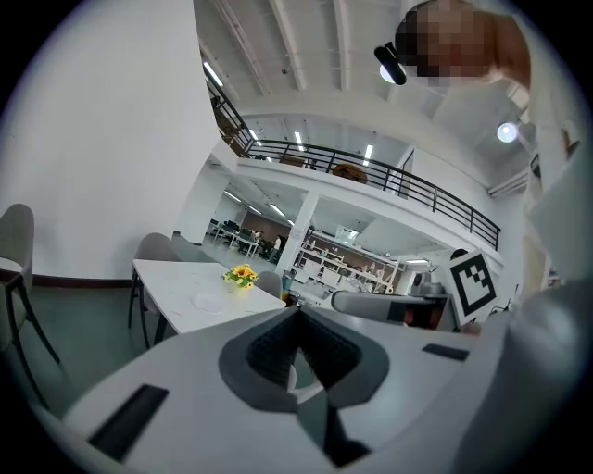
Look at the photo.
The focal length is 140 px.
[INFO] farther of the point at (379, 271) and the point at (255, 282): the point at (379, 271)
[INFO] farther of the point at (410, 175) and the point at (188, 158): the point at (410, 175)
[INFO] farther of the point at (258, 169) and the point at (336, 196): the point at (258, 169)
